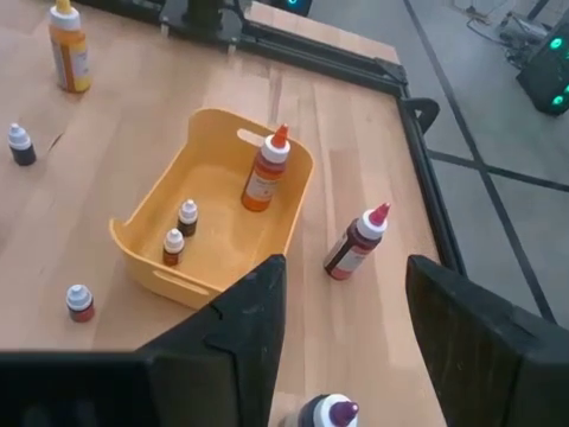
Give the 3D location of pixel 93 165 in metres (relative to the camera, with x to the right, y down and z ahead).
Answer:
(-0.210, -0.053, 0.432)

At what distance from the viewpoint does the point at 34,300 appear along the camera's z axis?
334 mm

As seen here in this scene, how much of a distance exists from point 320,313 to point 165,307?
0.16 m

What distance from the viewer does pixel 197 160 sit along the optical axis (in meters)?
0.46

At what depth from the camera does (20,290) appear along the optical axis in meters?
0.34

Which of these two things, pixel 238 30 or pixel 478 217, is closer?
pixel 238 30

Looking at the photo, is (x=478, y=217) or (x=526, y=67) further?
(x=526, y=67)

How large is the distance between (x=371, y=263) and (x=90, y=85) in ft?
1.38

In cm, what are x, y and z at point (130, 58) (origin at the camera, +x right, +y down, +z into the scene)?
(-21.9, -22.1, 55.8)

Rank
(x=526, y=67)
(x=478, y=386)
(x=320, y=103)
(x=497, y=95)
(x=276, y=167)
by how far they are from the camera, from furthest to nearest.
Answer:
(x=526, y=67) > (x=497, y=95) > (x=320, y=103) > (x=276, y=167) > (x=478, y=386)

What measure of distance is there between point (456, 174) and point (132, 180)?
202.0cm

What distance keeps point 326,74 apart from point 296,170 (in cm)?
33.2

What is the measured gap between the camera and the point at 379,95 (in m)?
0.71

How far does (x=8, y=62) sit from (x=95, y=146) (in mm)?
168

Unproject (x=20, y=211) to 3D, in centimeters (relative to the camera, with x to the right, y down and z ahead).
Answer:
(-25.1, -0.2, 37.6)

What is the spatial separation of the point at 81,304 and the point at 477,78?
3434 millimetres

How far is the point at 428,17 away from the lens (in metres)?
3.58

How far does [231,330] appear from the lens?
0.218 feet

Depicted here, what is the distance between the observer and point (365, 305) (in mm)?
430

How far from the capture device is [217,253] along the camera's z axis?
0.41 meters

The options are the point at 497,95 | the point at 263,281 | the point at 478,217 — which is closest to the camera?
the point at 263,281

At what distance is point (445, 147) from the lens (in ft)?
7.35

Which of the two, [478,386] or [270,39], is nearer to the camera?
[478,386]
